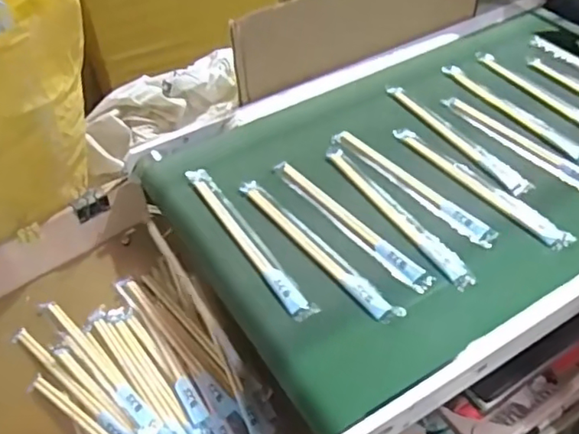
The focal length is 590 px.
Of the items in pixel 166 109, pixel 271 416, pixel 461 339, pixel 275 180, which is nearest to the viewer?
pixel 461 339

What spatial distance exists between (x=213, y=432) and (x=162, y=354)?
0.342ft

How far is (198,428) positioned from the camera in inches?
22.63

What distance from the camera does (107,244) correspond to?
0.744 m

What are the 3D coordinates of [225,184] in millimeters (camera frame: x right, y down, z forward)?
(-71, -36, 648)

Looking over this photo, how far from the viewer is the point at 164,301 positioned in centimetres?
68.2

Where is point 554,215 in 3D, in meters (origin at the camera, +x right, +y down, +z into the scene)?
(0.270, -0.001, 0.615)

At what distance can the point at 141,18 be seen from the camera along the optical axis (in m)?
1.119

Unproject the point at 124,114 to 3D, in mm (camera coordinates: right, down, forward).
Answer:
(-288, -178, 1021)

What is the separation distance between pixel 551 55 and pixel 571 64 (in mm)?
29

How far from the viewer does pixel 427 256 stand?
0.576 m

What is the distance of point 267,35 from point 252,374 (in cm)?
40.1

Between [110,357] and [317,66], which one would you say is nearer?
[110,357]

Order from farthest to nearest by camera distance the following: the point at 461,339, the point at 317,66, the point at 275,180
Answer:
the point at 317,66 → the point at 275,180 → the point at 461,339

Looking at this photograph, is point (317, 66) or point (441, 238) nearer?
point (441, 238)

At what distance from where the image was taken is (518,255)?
1.922ft

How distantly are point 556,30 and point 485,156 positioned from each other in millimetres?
311

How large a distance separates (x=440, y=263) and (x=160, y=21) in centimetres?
81.6

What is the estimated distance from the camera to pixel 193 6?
1162mm

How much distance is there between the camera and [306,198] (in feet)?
2.076

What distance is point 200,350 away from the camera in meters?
0.632

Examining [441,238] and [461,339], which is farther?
[441,238]

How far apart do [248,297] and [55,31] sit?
0.325 m
